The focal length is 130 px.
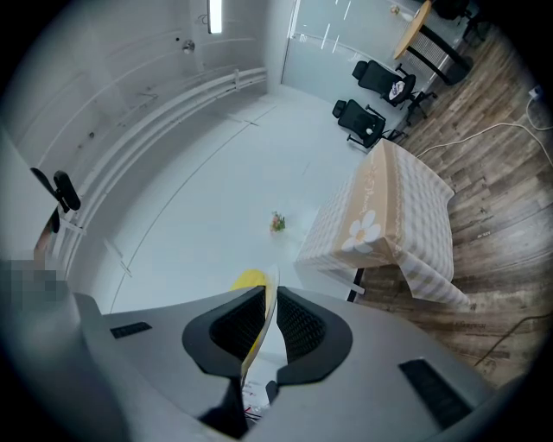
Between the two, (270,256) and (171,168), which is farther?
(171,168)

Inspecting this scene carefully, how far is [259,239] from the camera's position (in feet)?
3.911

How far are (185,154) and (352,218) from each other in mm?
2012

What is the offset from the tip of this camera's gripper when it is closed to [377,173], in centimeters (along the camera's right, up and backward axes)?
(44.0, 25.3, -34.3)

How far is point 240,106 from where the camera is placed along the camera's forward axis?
191.9cm

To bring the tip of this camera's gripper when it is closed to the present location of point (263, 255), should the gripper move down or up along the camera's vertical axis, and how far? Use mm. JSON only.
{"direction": "down", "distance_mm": 261}

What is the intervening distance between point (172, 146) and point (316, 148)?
2136mm

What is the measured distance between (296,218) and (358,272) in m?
0.861

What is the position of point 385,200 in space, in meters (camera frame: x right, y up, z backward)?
(0.348, 0.064, -0.334)

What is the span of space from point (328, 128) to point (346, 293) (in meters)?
2.516

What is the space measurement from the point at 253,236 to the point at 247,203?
34.4 centimetres

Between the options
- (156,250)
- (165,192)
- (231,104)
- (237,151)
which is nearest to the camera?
(156,250)

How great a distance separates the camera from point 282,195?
53.72 inches

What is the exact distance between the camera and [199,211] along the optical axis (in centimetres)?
121.5

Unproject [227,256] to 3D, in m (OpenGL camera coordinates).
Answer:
(-0.421, -0.321, -1.110)

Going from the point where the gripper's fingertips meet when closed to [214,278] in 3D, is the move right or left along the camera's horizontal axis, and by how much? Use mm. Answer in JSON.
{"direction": "left", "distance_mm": 520}

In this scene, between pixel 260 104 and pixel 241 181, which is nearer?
pixel 241 181

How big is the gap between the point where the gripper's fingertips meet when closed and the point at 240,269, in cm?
109.0

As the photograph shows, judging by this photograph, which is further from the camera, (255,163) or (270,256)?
(255,163)

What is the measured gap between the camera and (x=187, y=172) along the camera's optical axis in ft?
4.434

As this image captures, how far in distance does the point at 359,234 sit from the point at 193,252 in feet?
4.189

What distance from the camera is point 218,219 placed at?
1.209m

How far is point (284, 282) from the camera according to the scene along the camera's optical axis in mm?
1093

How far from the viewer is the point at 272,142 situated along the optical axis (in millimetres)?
1629

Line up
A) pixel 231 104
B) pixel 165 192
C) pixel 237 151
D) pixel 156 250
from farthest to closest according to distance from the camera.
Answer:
pixel 231 104 → pixel 237 151 → pixel 165 192 → pixel 156 250

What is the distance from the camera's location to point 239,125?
170.5 centimetres

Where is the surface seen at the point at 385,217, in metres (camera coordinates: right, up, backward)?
(0.317, 0.012, -0.306)
